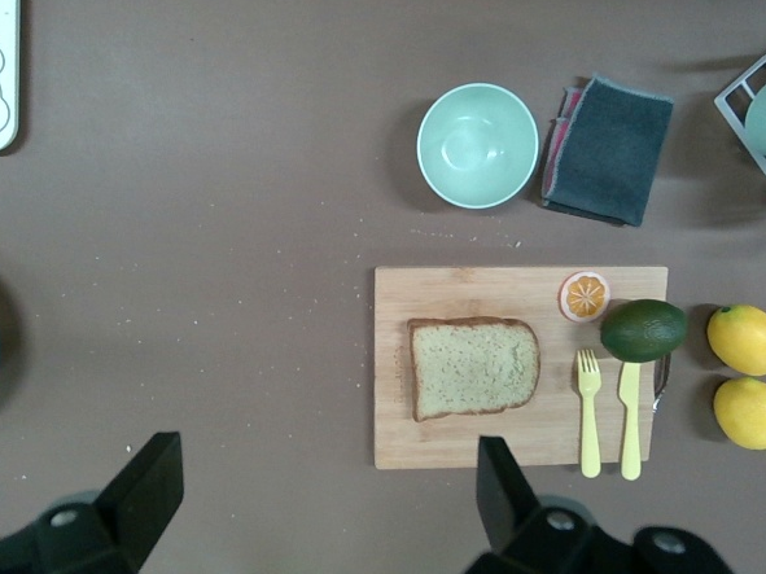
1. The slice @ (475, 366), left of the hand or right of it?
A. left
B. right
B. right
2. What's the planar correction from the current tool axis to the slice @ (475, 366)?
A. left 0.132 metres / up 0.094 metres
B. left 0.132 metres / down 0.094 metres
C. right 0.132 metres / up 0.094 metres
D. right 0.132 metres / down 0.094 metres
D. right 0.132 metres / down 0.094 metres
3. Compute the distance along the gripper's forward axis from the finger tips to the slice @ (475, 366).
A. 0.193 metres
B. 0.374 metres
B. 0.374 metres
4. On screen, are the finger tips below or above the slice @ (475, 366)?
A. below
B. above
A. below
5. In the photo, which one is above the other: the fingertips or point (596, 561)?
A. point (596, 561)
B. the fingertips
B. the fingertips
